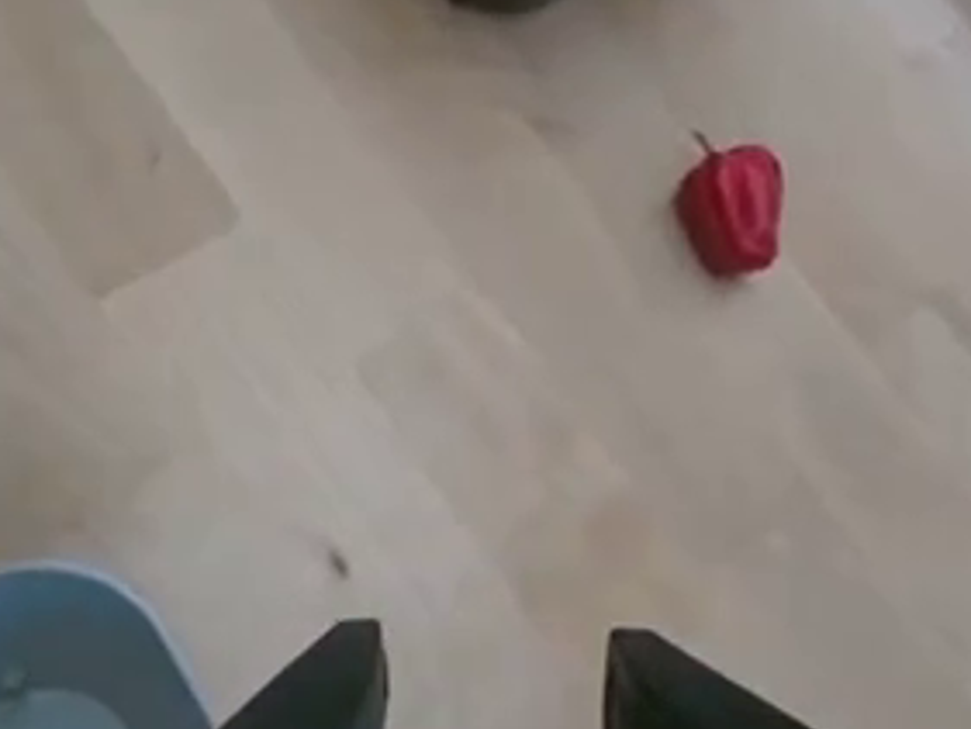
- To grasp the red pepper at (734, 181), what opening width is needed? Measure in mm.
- 30 millimetres
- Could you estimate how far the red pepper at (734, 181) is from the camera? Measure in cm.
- 33.0 centimetres
